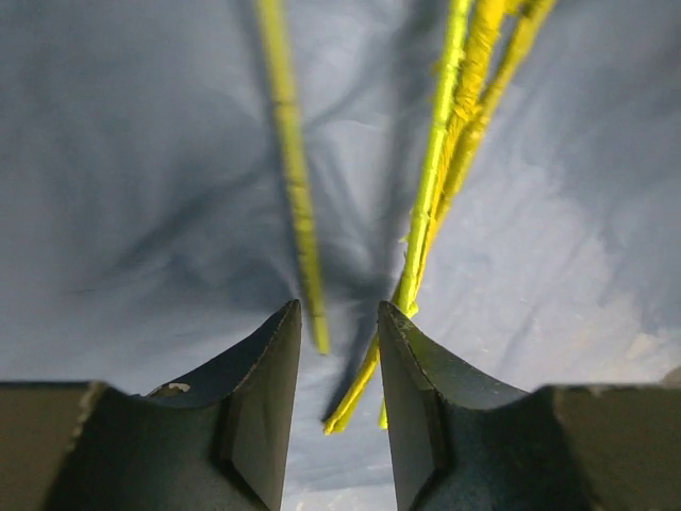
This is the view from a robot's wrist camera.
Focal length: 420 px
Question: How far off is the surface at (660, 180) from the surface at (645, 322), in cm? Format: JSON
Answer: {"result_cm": 10.2}

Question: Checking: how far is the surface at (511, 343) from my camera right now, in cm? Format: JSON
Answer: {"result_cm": 19.7}

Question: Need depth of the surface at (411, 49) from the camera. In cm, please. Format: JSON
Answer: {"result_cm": 11.1}

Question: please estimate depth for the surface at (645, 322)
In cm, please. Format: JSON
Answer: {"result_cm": 23.6}

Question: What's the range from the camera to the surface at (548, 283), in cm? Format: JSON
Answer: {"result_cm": 18.3}

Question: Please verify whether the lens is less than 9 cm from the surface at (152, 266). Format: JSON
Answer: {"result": false}

